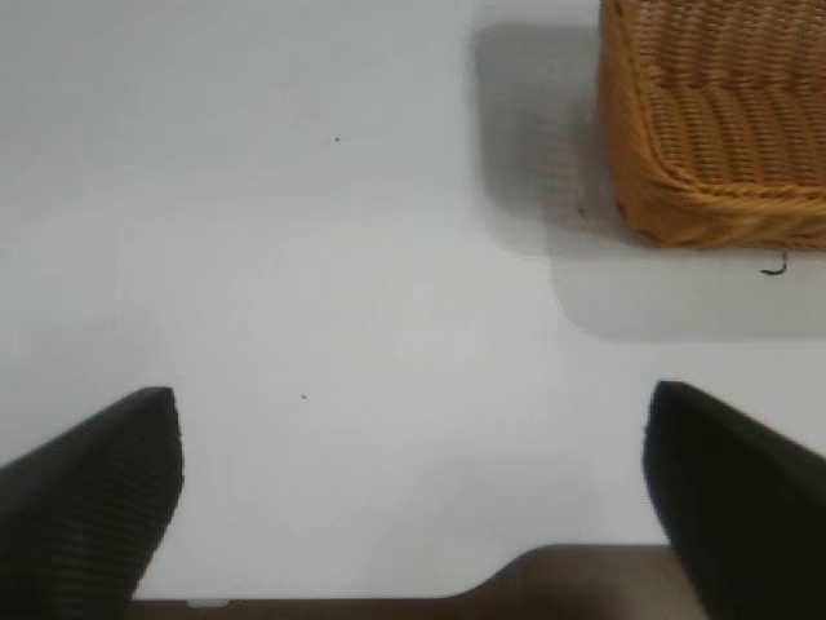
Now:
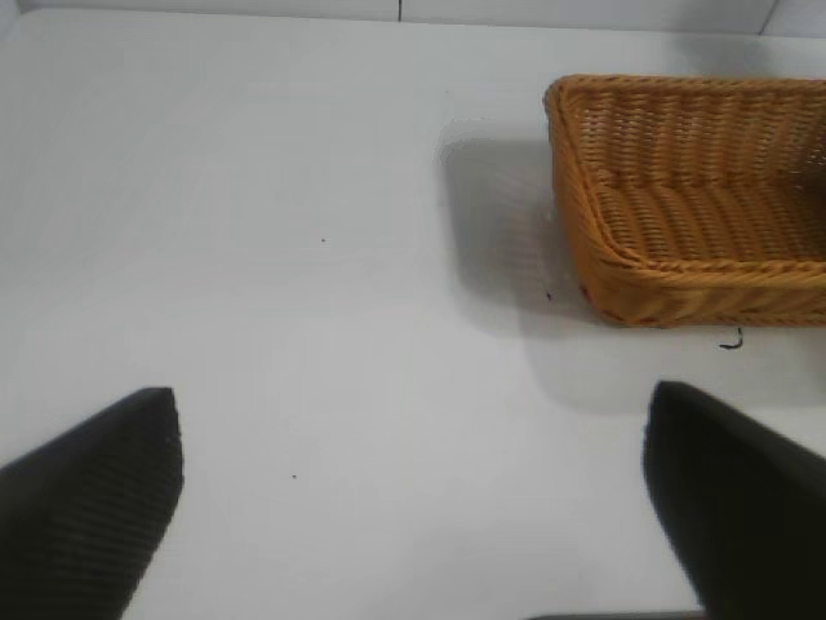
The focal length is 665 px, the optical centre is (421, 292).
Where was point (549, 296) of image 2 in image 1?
[581, 211]
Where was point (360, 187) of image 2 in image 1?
[380, 76]
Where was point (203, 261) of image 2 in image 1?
[206, 156]
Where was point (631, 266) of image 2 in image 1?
[682, 189]
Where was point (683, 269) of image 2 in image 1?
[739, 194]
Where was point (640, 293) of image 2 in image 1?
[686, 218]
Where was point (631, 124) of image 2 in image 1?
[694, 13]
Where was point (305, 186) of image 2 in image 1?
[318, 73]
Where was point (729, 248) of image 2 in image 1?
[785, 163]
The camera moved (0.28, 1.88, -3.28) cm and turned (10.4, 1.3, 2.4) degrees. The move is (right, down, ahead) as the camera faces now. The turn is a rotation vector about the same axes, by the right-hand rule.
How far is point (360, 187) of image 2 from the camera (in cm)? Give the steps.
Same point in image 1: (380, 76)
Lens distortion: small
Corrected for the turn = (380, 76) rotated by (-10.4, -1.3, -2.4) degrees = (361, 205)
Disparity in y = 205 - 187 = 18 px
Pixels from centre = 205 - 292 = -87 px
Depth = (focal length * move down - pixels from centre * move ahead) / disparity = (665 * 1.88 - (-87) * (-3.28)) / 18 = (1250.2 - 285.36) / 18 = 964.84 / 18 = 53.6 cm
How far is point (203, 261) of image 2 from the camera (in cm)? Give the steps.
Same point in image 1: (206, 156)
Lens distortion: small
Corrected for the turn = (206, 156) rotated by (-10.4, -1.3, -2.4) degrees = (190, 287)
Disparity in y = 287 - 261 = 26 px
Pixels from centre = 287 - 292 = -5 px
Depth = (focal length * move down - pixels from centre * move ahead) / disparity = (665 * 1.88 - (-5) * (-3.28)) / 26 = (1250.2 - 16.4) / 26 = 1233.8 / 26 = 47.5 cm
